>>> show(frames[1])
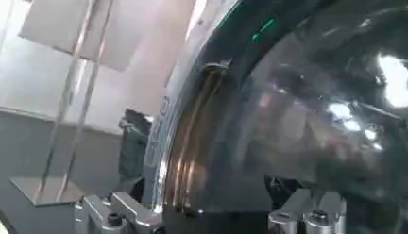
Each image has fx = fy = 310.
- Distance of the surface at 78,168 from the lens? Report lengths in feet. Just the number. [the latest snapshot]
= 6.2
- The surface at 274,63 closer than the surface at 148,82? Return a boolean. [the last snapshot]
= True
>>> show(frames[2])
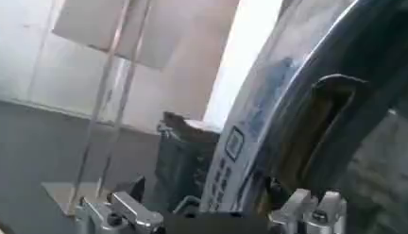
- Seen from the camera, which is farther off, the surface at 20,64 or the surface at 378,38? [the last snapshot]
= surface at 20,64
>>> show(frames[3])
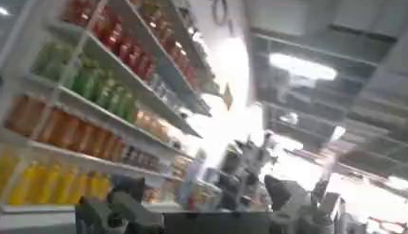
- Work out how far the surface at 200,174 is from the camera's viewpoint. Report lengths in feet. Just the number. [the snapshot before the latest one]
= 4.8
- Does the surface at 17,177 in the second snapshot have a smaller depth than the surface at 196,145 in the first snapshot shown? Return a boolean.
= False
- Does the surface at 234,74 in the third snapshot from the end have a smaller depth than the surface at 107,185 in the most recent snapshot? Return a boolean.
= True
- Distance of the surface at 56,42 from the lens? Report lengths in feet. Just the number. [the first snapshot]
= 4.6
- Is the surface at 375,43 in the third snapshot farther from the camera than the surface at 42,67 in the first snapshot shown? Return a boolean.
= True
